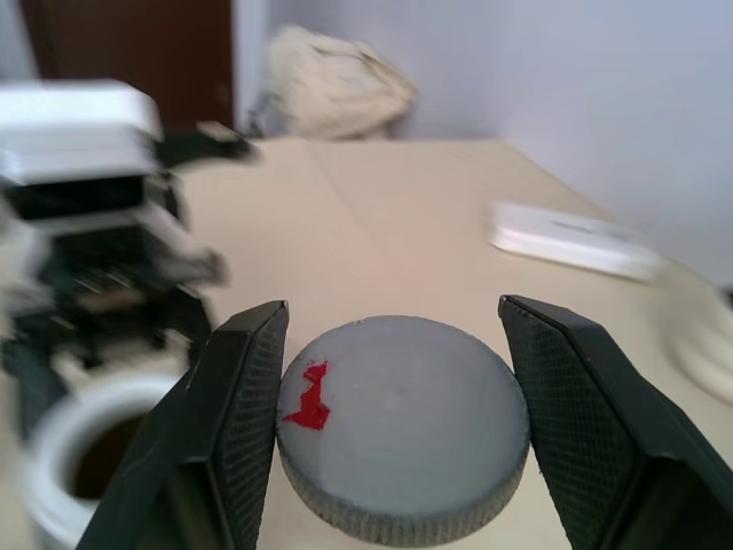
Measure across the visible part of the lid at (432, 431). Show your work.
True size ≈ 4.5 cm
Edge pixels: (276, 431), (529, 431)
Size in the image = 529 - 276 = 253 px
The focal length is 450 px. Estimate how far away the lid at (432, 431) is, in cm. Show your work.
Distance = focal length × true size / size in the image = 450 × 4.5 / 253 = 8.0 cm
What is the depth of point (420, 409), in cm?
8.1
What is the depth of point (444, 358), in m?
0.09
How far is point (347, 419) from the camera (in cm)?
8.0
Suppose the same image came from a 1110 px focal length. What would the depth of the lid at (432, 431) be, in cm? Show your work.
Distance = focal length × true size / size in the image = 1110 × 4.5 / 253 = 19.7 cm
